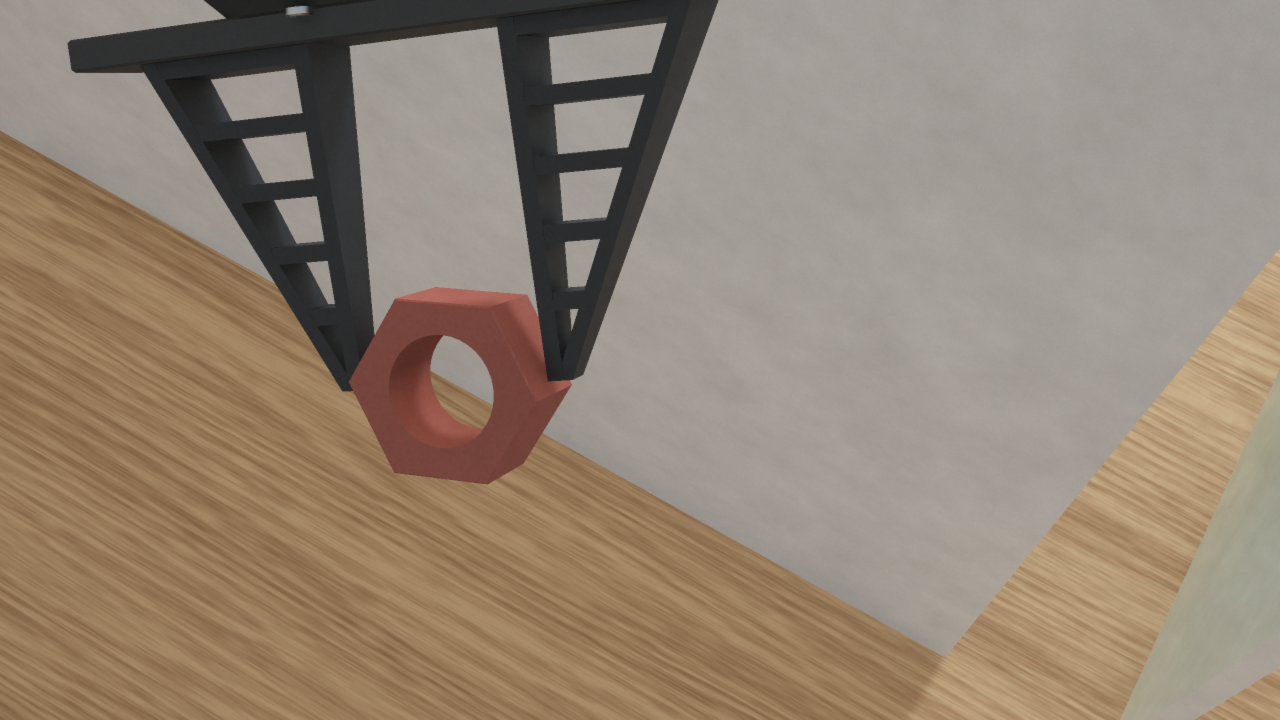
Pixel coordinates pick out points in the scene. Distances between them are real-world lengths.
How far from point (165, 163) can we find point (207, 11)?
1.088 feet

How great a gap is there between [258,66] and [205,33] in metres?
0.011

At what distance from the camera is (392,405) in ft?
0.966

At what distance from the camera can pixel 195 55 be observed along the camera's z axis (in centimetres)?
29.3

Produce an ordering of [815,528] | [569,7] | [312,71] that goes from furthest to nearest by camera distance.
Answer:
[815,528], [312,71], [569,7]

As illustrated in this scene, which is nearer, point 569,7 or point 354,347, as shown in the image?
point 569,7

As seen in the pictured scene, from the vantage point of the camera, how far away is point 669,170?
95.8cm

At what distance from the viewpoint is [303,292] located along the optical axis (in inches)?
11.96

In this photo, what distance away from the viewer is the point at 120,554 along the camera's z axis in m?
1.424

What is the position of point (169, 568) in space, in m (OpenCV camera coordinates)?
(-0.409, 0.181, 1.420)

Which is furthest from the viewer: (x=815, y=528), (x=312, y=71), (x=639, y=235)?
(x=815, y=528)

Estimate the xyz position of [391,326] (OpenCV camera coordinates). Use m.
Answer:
(-0.044, -0.006, 0.292)

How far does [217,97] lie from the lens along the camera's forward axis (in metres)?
0.312

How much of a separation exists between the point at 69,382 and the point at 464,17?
131.1 centimetres

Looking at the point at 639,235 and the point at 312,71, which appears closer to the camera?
the point at 312,71

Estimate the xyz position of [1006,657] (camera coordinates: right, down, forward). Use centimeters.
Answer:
(31.6, 25.7, 140.9)

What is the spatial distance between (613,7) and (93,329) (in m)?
1.339

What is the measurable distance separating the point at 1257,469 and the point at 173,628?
3.058 ft

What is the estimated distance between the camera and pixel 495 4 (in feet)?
0.896

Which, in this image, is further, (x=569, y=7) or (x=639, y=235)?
(x=639, y=235)

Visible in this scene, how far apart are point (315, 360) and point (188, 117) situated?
1.225 metres

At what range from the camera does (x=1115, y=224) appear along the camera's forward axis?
30.47 inches

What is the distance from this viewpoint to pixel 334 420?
4.858 ft
